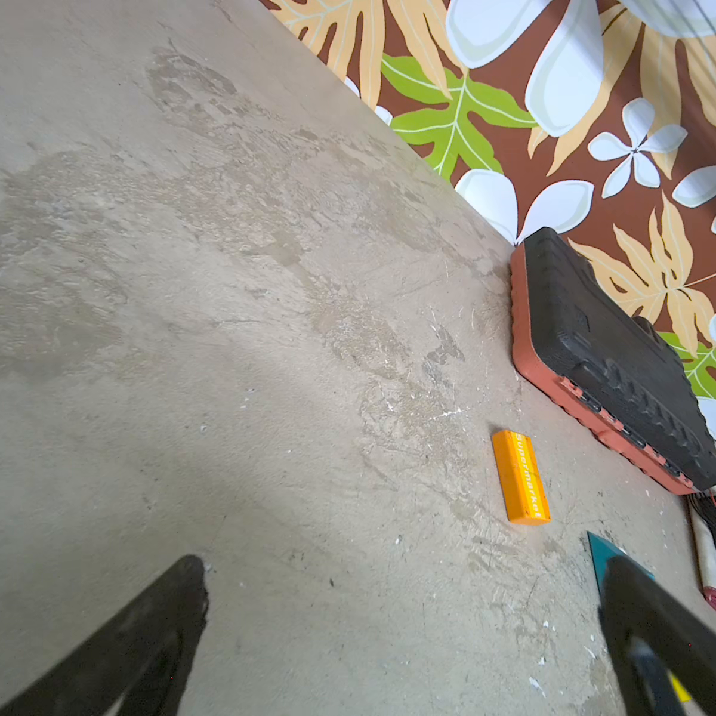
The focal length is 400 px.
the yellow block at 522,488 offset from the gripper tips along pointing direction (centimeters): 14.0
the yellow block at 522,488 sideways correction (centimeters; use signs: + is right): 8.2
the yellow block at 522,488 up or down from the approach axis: down
